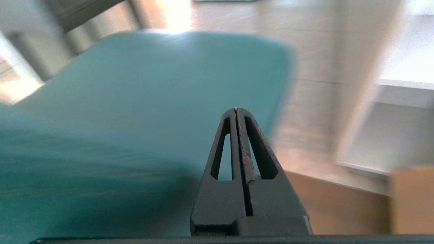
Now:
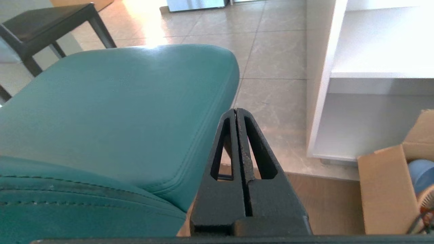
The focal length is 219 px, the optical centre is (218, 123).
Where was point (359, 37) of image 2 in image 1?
[416, 44]
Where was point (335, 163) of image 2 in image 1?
[363, 174]
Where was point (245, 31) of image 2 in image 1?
[275, 27]
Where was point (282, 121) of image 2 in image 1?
[309, 124]
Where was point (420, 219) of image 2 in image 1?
out of view
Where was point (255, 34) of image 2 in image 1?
[285, 31]
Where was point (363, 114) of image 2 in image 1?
[400, 126]
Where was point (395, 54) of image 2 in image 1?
out of view
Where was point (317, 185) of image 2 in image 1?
[341, 194]
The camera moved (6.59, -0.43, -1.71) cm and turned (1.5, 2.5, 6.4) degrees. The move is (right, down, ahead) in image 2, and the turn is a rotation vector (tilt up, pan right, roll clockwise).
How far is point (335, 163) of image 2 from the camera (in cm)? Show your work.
Same point in image 1: (363, 174)
Lens distortion: small
Corrected for the turn = (363, 174) rotated by (-1.5, -2.5, -6.4) degrees = (355, 163)
Disparity in x = 355 - 335 = 20 px
Pixels from centre = 355 - 218 = 137 px
Depth = (focal length * move right - pixels from centre * move ahead) / disparity = (219 * 6.59 - 137 * (-1.71)) / 20 = (1443.21 - (-234.27)) / 20 = 1677.48 / 20 = 83.9 cm
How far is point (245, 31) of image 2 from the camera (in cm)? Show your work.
Same point in image 1: (275, 27)
Lens distortion: small
Corrected for the turn = (275, 27) rotated by (-1.5, -2.5, -6.4) degrees = (254, 30)
Disparity in x = 254 - 245 = 9 px, too small to triangulate
Estimated depth: about 178.6 cm
